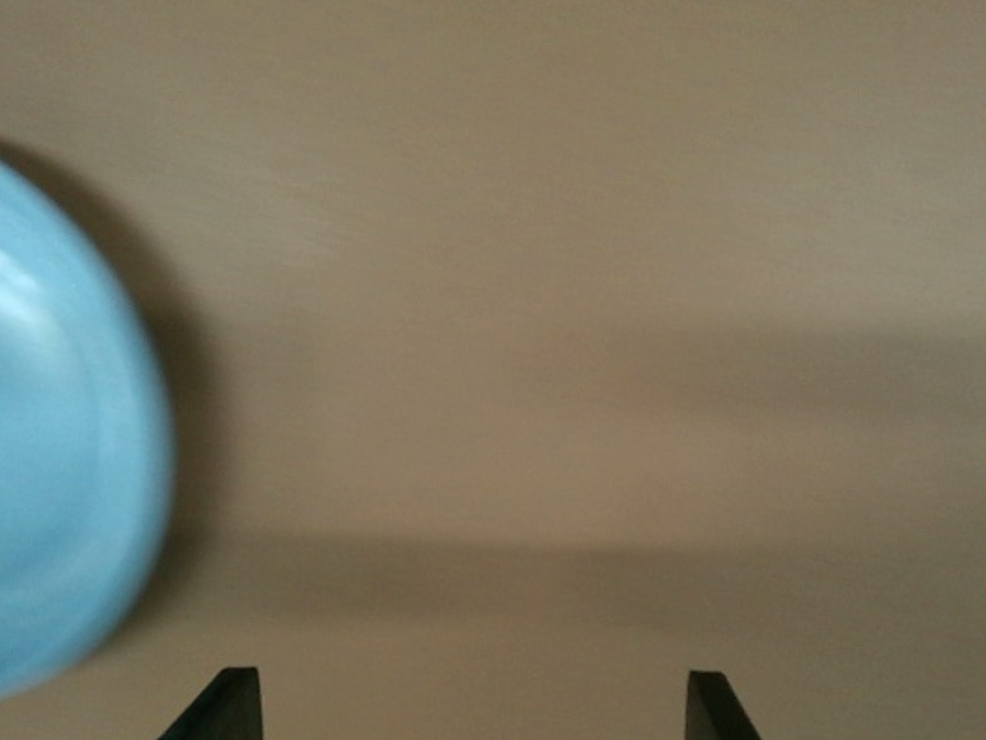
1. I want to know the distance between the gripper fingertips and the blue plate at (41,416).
About 19.1 centimeters
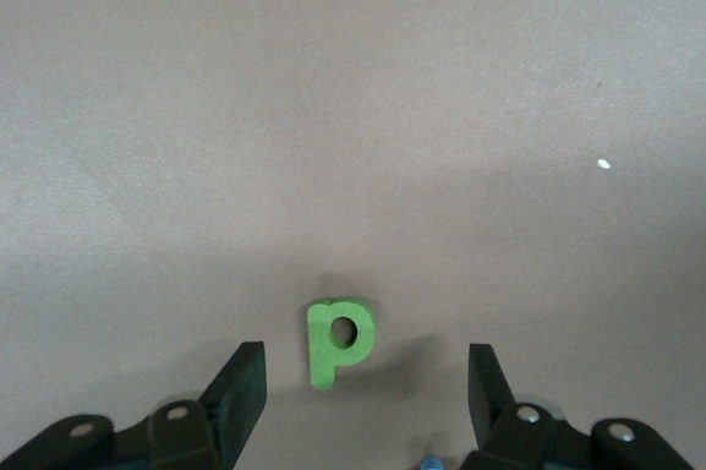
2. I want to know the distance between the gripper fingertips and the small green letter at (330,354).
About 1.8 centimeters
